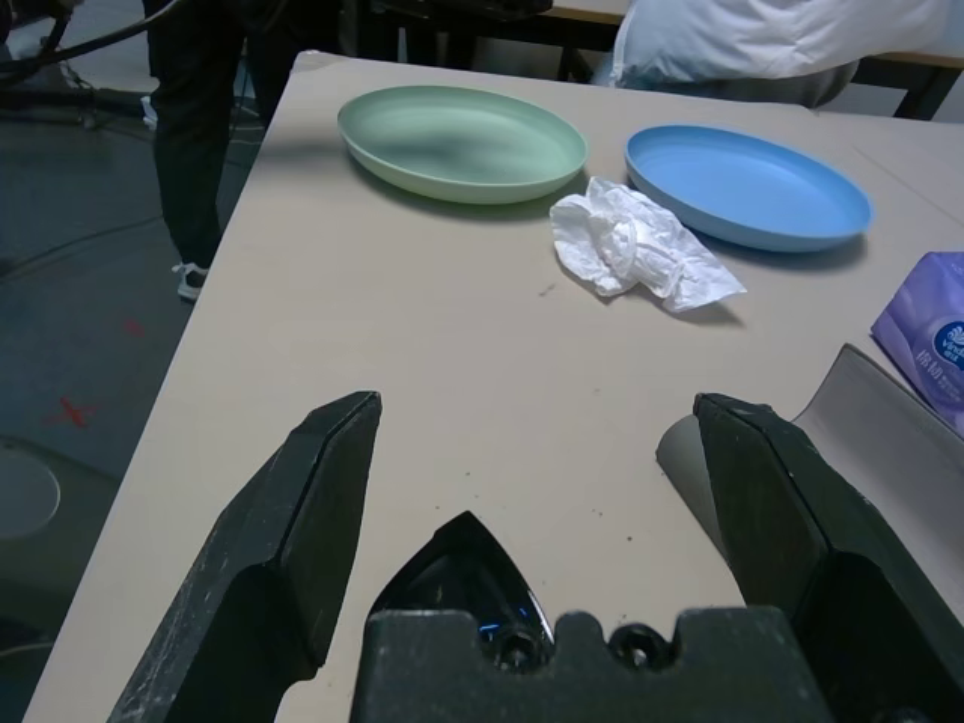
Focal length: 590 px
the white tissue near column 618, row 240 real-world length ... 3.7 inches
